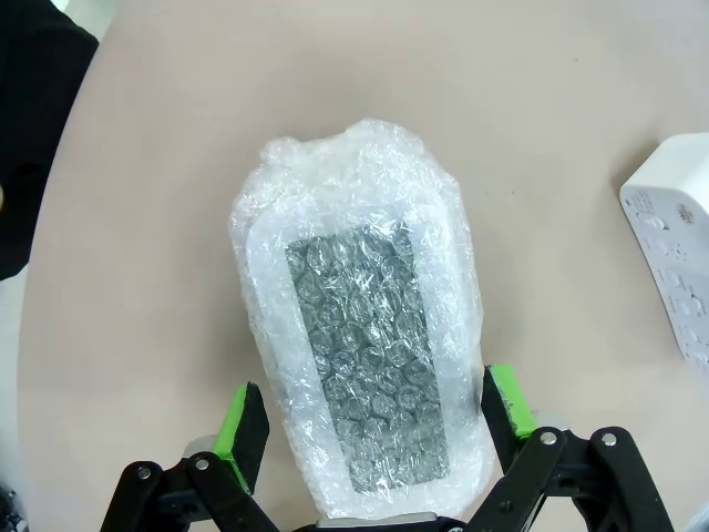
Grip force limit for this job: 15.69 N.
What depth would a depth sensor at the camera report for the spot near [360, 321] (centimetres)?
13 cm
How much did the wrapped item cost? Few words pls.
Can't tell from the photo.
For this photo, is the point at [517, 96] or the point at [678, 366] closer to the camera?
The point at [517, 96]
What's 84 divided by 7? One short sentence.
84 divided by 7 is 12.
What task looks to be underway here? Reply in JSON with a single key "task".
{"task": "gripping or handling a bubble-wrapped item on a table"}
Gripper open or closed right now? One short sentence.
The gripper is open, with its fingers spread apart.
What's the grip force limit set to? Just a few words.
15.69 N
